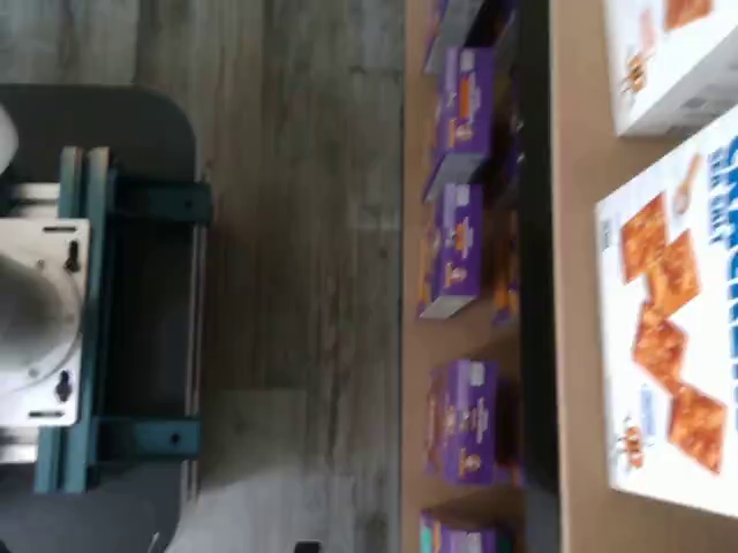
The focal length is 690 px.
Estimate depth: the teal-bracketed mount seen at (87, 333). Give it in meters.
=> About 0.64 m.
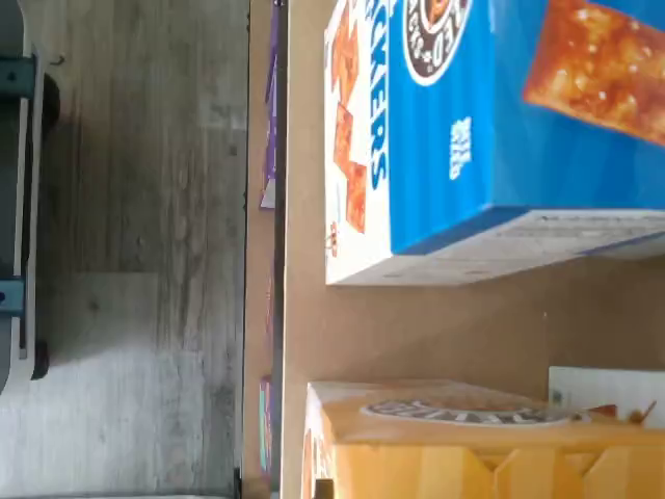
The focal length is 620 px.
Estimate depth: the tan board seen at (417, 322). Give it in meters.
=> About 0.33 m.
